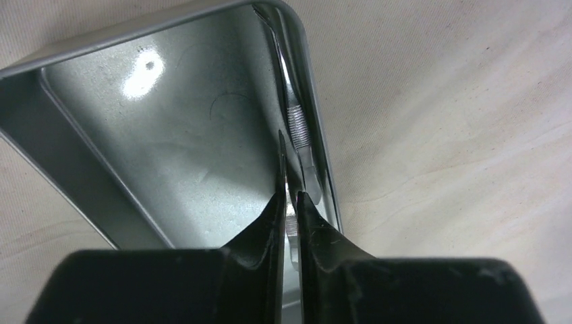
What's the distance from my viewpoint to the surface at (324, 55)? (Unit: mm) 109
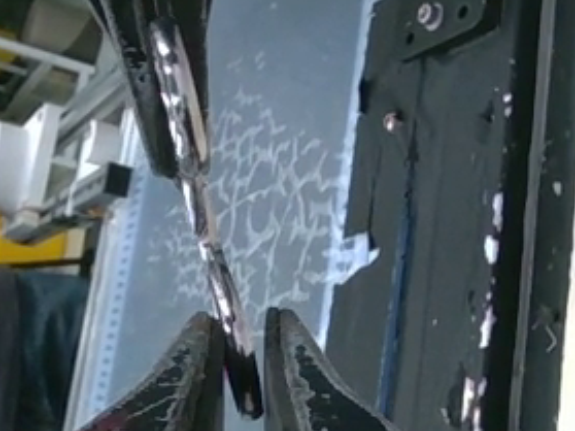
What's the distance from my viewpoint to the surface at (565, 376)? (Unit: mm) 314
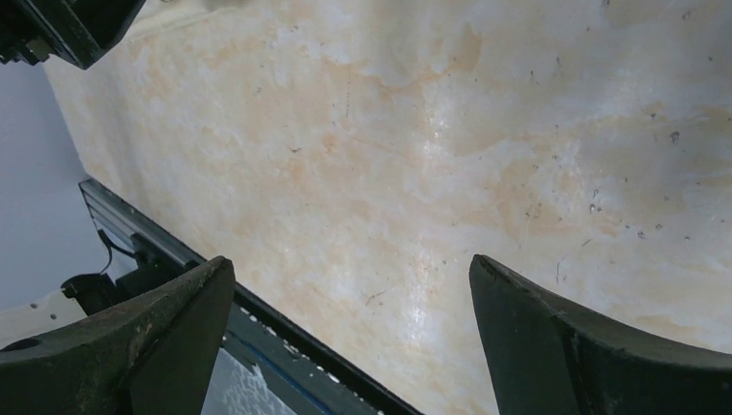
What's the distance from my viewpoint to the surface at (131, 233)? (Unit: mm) 651
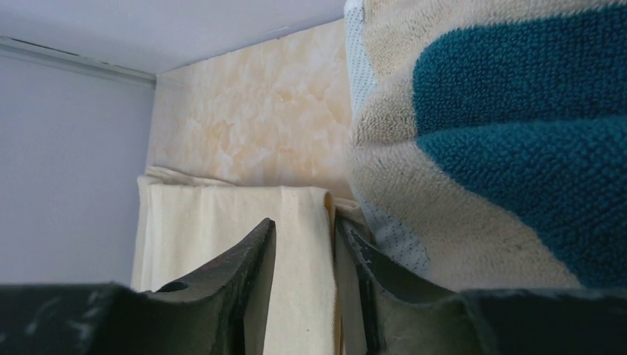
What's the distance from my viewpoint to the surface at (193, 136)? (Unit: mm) 389
